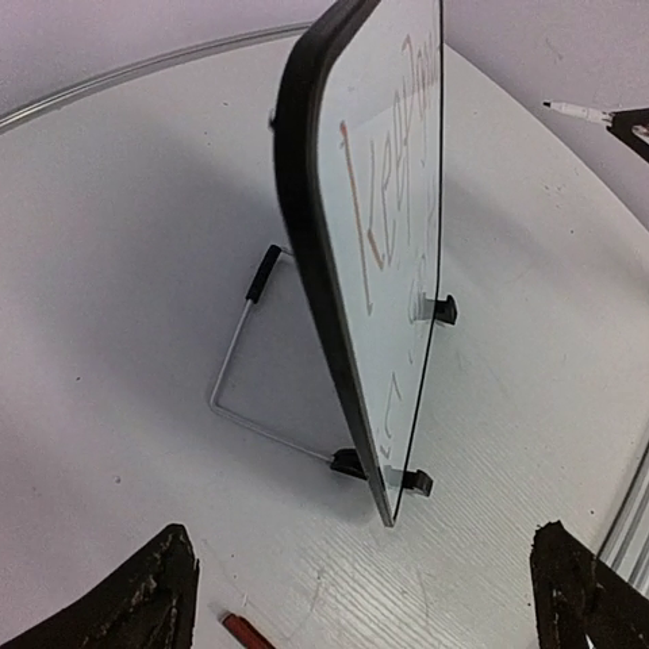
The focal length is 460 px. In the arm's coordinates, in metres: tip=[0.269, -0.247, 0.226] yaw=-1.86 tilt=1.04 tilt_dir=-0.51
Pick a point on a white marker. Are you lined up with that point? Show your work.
White marker: pixel (586, 114)
Going straight down, the gripper lands at: (254, 560)
Gap right in the image ≈ 0.171 m
Gap up in the image ≈ 0.276 m
Image right, in the arm's axes = (cos(yaw), sin(yaw)) = (cos(-1.86), sin(-1.86)) = (-0.285, -0.958)
Image up, in the arm's axes = (-sin(yaw), cos(yaw)) = (0.958, -0.285)
Move = gap right × image right + gap up × image up = 0.171 × (-0.285, -0.958) + 0.276 × (0.958, -0.285) = (0.216, -0.242) m
Target = tip + move = (0.269, -0.247) + (0.216, -0.242) = (0.485, -0.489) m
Distance to move = √(0.216² + (-0.242)²) = 0.324 m
Lined up (within 0.02 m)? 0.324 ≥ 0.02, so no
